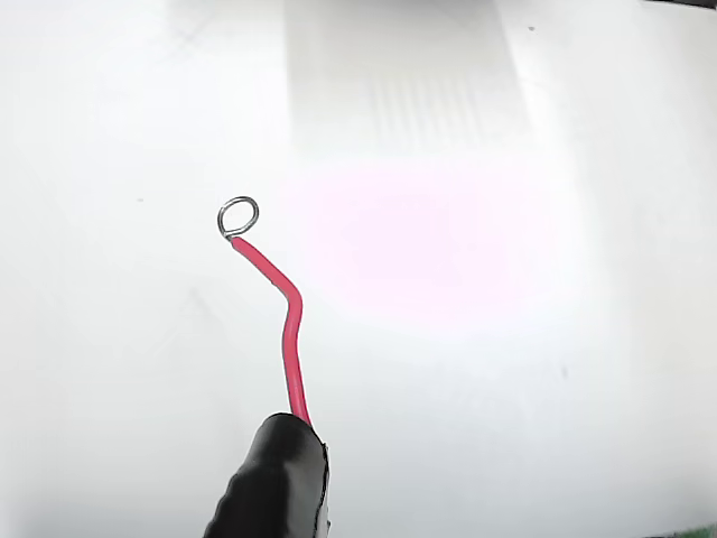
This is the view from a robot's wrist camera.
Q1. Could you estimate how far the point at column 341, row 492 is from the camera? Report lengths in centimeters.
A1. 22.8 cm

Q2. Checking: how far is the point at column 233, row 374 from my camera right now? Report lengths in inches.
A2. 9.6 in

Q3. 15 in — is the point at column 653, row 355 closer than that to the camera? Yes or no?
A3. Yes

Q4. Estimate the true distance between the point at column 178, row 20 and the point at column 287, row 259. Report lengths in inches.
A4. 5.1 in

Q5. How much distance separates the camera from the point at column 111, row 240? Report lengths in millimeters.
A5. 264 mm

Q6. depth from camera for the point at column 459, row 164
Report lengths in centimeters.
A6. 28.1 cm

